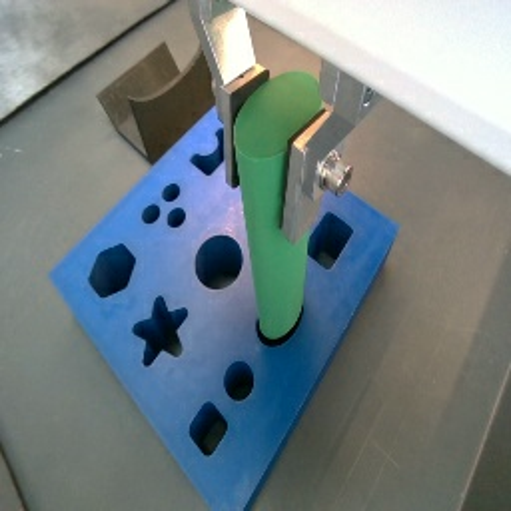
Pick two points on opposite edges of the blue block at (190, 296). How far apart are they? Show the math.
Physical size ≈ 23.6 cm
Edge pixels: (89, 235), (321, 375)
Apparent size = √((321 − 89)² + (375 − 235)²) = 271 px
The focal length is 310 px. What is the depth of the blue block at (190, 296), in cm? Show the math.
Distance = focal length × physical size ÷ apparent size = 310 × 23.6 ÷ 271 = 27.0 cm
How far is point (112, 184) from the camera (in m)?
0.40
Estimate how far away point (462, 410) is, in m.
0.26
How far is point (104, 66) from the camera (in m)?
0.51
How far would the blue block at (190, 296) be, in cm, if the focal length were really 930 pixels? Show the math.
Distance = focal length × physical size ÷ apparent size = 930 × 23.6 ÷ 271 = 81.0 cm
